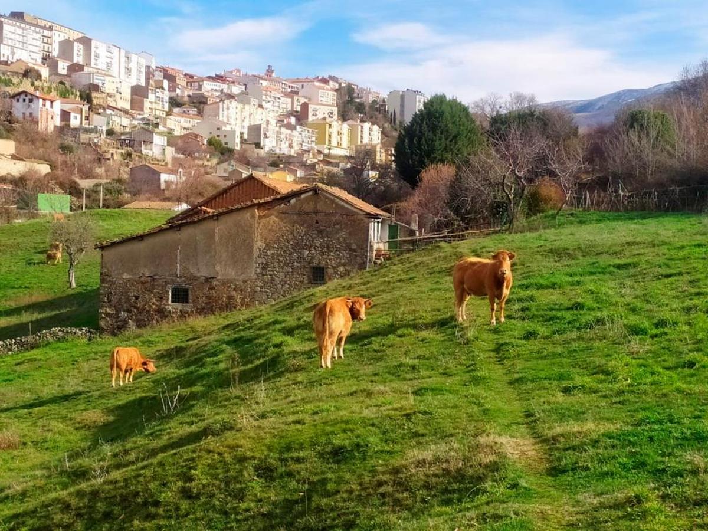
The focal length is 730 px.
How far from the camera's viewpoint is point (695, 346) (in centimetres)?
1284

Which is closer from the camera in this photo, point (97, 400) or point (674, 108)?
point (97, 400)

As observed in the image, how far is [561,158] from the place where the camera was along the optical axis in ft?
171

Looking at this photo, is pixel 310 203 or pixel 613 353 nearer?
pixel 613 353

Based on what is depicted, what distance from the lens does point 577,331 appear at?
48.5 ft

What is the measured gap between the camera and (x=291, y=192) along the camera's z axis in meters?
32.5

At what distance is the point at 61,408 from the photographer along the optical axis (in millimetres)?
19156

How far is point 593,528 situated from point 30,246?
177 feet

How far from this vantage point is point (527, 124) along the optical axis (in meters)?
64.3

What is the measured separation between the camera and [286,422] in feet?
38.9

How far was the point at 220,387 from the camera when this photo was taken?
16.8 meters

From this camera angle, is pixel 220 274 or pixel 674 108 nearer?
pixel 220 274

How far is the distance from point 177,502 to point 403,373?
16.4 ft

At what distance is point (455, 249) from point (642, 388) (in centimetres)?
1920

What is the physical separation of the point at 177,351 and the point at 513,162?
25.8 metres

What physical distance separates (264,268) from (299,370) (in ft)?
57.2

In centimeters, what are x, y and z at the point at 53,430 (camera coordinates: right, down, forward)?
(-697, 384, 1705)

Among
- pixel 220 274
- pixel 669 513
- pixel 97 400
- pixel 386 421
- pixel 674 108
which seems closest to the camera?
pixel 669 513

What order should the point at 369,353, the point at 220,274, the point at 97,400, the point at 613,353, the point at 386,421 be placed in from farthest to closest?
the point at 220,274 > the point at 97,400 > the point at 369,353 > the point at 613,353 > the point at 386,421

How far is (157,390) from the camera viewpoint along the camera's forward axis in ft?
61.6

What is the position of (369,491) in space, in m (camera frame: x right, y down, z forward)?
(0.20, 2.83, 9.19)

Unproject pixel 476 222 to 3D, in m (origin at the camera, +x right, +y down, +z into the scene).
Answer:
(7.30, -2.59, 43.78)

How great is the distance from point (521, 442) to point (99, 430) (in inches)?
425
